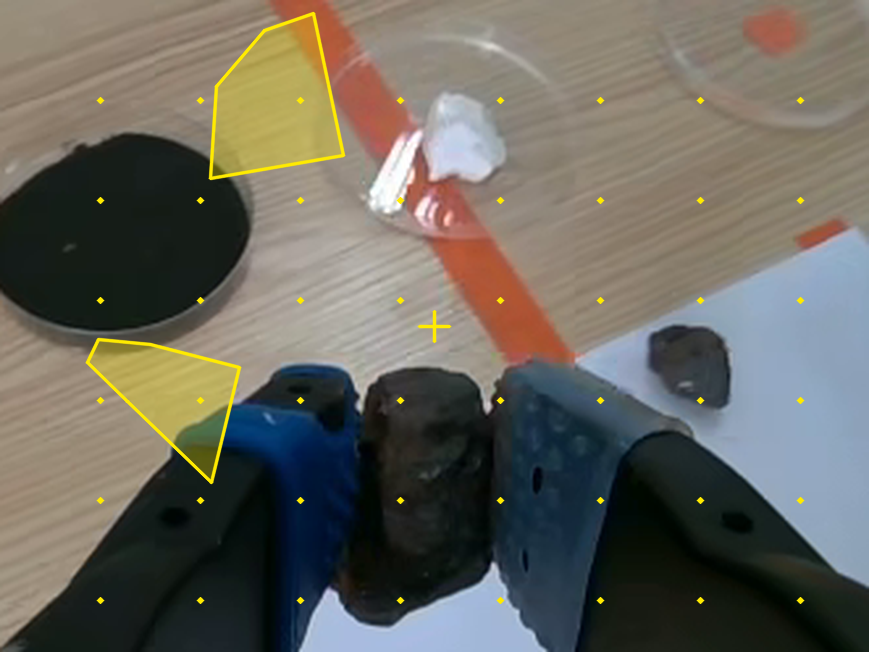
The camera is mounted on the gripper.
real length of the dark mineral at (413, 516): 32 mm.
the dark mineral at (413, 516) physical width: 17 mm.
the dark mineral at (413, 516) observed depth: 132 mm.
